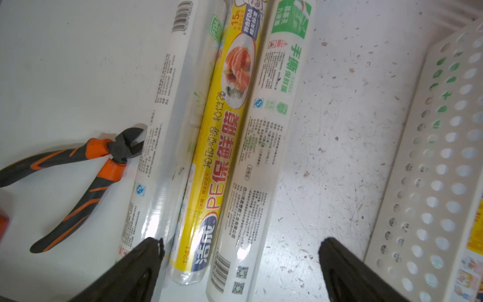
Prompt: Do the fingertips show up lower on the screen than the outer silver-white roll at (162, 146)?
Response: yes

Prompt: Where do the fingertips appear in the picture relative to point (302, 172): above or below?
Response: below

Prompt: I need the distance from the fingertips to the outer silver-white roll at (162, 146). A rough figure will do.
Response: 10 cm

